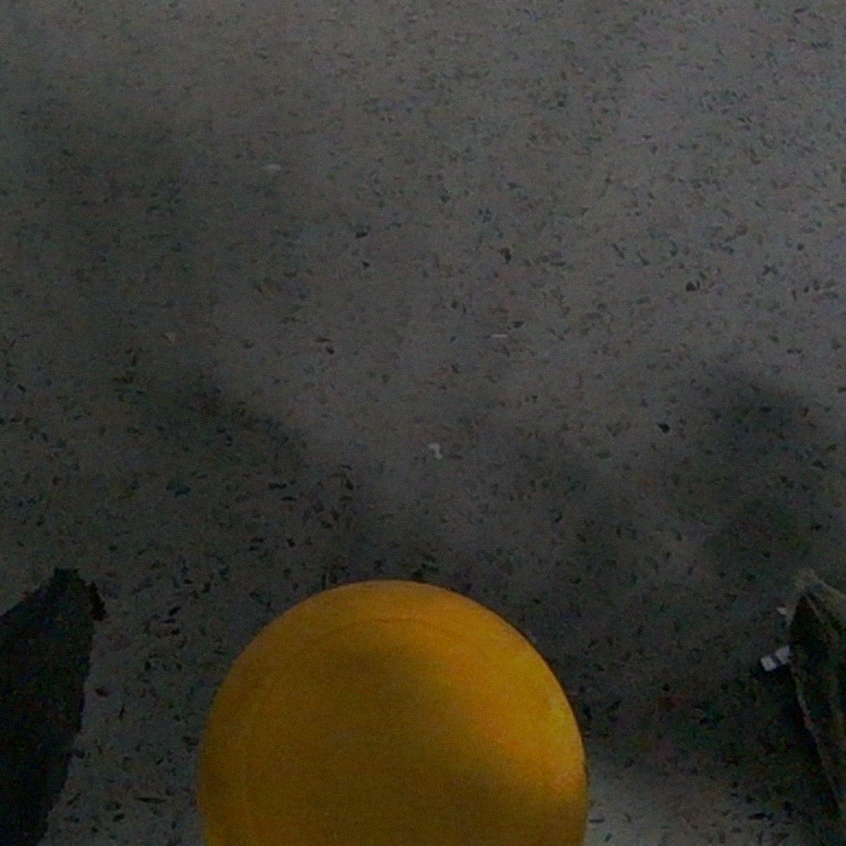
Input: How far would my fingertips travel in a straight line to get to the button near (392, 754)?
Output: 2.5 centimeters.
